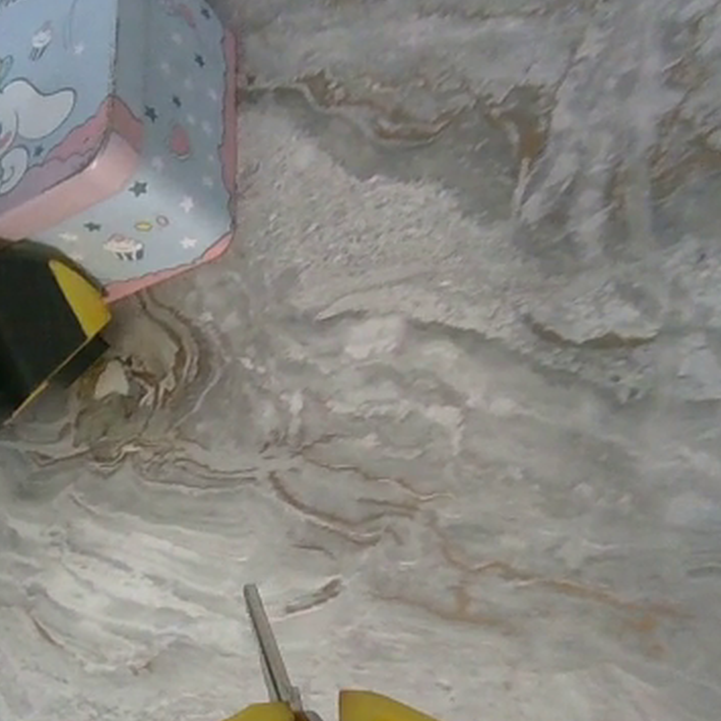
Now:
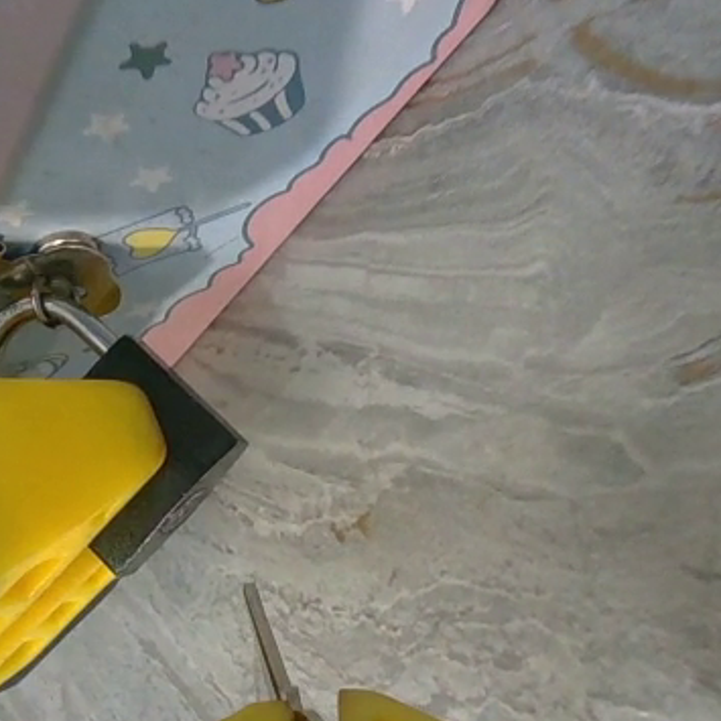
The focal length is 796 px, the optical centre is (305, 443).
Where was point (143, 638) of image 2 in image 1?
out of view
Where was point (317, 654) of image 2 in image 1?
out of view
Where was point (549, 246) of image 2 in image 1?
[250, 551]
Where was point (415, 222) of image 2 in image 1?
[199, 527]
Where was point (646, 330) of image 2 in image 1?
[278, 590]
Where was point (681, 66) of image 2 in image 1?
[300, 498]
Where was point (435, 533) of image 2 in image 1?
[184, 671]
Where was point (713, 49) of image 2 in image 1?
[310, 496]
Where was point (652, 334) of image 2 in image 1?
[280, 592]
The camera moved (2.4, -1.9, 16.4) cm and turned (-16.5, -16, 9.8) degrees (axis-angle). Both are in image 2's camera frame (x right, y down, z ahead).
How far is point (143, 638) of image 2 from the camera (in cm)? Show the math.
Match in image 1: out of view, so can't triangulate
Depth ~ 22.4 cm
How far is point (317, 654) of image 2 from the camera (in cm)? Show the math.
Match in image 1: out of view, so can't triangulate
Depth ~ 16.3 cm
